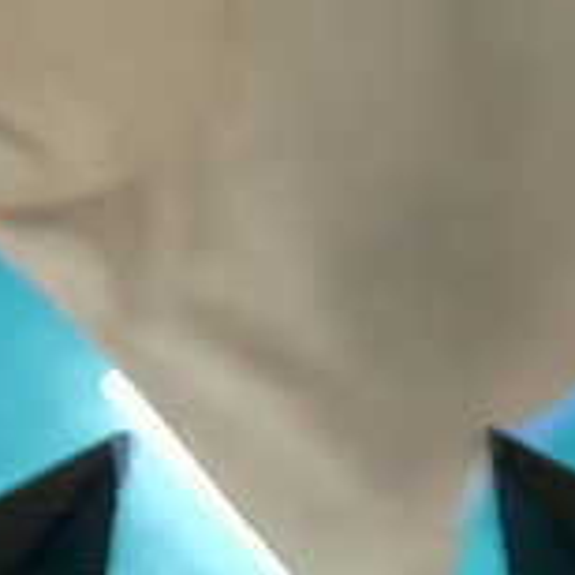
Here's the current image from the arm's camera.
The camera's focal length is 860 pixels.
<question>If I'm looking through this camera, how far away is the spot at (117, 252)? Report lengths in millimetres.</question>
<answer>~368 mm</answer>
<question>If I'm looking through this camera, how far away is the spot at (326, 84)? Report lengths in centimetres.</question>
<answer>~34.2 cm</answer>
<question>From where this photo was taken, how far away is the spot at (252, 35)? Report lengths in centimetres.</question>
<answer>~34.6 cm</answer>
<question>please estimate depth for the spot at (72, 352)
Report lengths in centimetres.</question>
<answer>~38.0 cm</answer>
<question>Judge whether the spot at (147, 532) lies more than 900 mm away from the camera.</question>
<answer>no</answer>
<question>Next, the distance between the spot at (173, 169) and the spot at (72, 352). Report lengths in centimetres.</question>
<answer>~9.5 cm</answer>
